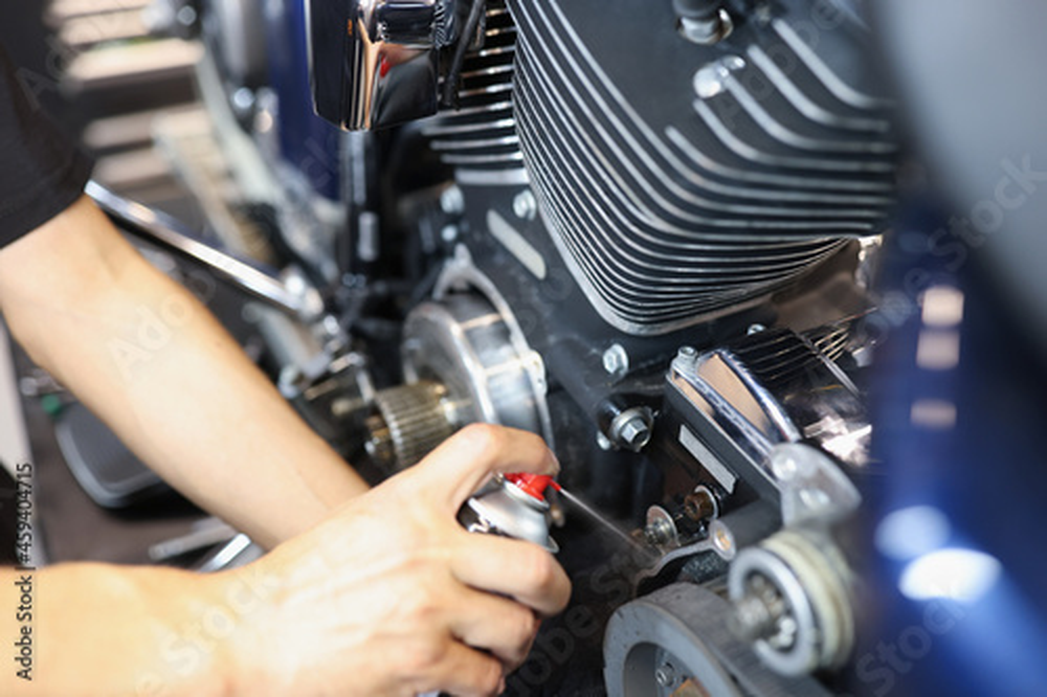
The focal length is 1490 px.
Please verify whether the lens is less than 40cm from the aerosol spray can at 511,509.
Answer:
no
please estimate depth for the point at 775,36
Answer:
roughly 80.9cm
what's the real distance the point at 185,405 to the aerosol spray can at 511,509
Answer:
roughly 29.6cm
